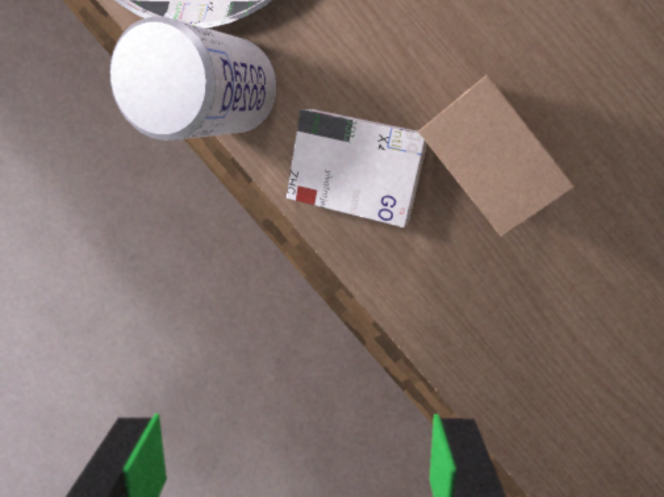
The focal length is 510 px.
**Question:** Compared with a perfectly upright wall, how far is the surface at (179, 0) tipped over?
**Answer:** about 68 deg

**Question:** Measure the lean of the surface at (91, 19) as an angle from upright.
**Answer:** about 89 deg

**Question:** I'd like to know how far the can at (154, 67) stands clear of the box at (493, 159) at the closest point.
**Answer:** about 13 centimeters

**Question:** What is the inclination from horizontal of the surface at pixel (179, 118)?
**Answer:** about 0 deg

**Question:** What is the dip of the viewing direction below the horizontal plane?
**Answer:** about 68 deg

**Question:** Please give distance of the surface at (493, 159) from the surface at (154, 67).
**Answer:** about 21 centimeters

